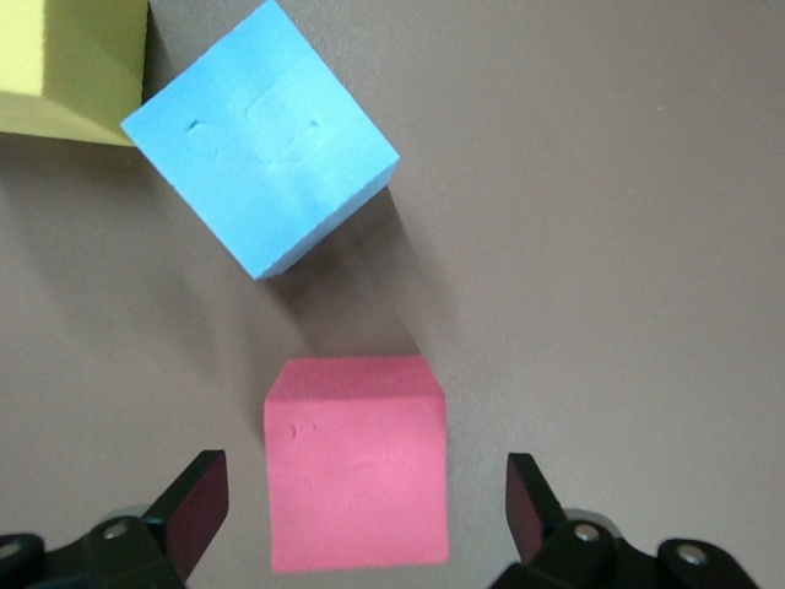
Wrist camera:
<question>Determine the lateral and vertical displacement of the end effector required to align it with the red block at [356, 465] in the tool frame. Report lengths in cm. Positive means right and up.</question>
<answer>-0.3, 0.8</answer>
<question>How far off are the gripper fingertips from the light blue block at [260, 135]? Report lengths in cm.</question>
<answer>11.8</answer>
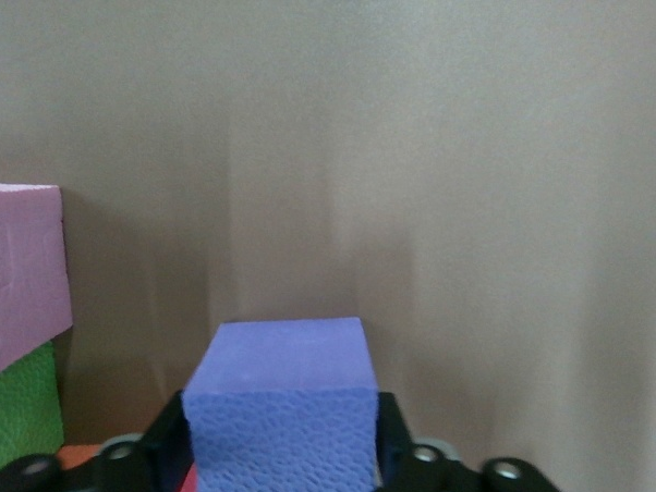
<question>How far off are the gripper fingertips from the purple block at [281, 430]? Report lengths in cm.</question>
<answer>4.1</answer>
